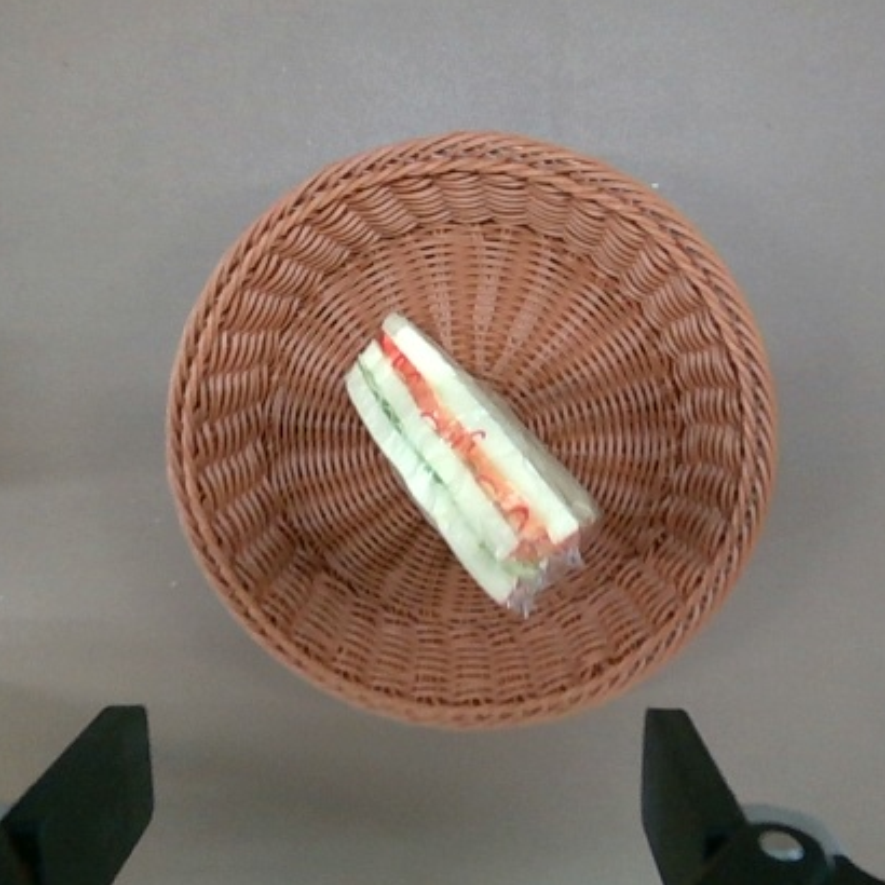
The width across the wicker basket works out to 28.8 centimetres.
